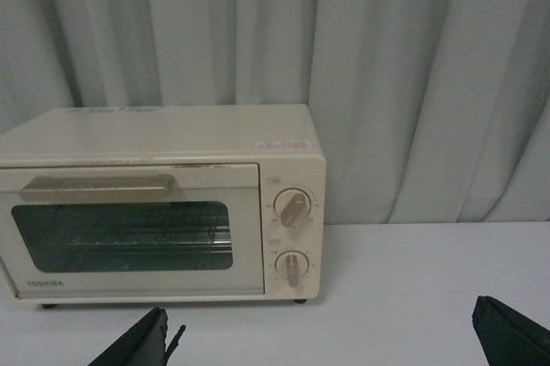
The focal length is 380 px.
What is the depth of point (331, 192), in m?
0.56
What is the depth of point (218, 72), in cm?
46.4
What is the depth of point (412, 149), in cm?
51.7
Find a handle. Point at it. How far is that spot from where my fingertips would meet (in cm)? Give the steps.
Where the fingertips would meet: at (304, 310), depth ≈ 10.0 cm
Handle: at (152, 187), depth ≈ 32.7 cm
Forward = object depth − fingertip depth = 32.7 − 10.0 = 22.7 cm
Right of the fingertips ≈ -11.3 cm
Down from the fingertips ≈ -5.5 cm
Straight-line distance = √(forward² + right² + down²) = √(22.7² + (-11.3)² + (-5.5)²) = 25.9 cm
